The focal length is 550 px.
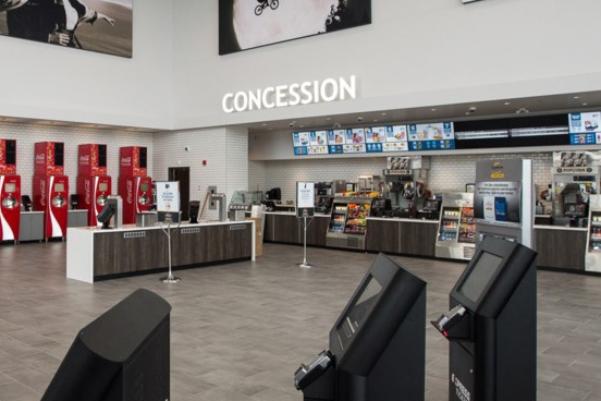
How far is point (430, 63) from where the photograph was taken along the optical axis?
33.8ft

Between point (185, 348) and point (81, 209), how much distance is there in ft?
32.9

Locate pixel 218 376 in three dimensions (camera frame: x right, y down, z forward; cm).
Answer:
(-62, 129, 409)

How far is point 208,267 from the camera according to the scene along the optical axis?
9.45m

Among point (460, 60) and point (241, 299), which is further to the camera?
point (460, 60)

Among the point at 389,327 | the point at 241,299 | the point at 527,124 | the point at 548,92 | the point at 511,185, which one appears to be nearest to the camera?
the point at 389,327

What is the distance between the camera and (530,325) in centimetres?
245

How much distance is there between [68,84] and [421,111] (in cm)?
838

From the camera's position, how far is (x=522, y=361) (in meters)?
2.44

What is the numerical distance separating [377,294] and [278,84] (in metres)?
11.5

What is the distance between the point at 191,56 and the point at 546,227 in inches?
383

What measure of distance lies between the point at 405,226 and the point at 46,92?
8764mm

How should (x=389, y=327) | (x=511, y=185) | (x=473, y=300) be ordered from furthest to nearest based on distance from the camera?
(x=511, y=185)
(x=473, y=300)
(x=389, y=327)

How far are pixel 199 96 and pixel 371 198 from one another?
5610mm

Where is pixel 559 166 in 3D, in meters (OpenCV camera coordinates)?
(4.52, -0.63, 10.09)

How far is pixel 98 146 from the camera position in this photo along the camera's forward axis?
13785 mm

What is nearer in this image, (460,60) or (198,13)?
(460,60)

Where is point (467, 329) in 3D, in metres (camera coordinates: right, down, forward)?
(0.70, 0.54, 2.43)

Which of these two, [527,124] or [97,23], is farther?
[97,23]

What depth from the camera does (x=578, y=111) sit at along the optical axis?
32.5 ft

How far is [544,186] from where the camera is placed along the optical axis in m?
10.4

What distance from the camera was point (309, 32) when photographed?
39.4 feet

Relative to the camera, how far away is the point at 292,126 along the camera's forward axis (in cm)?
1359
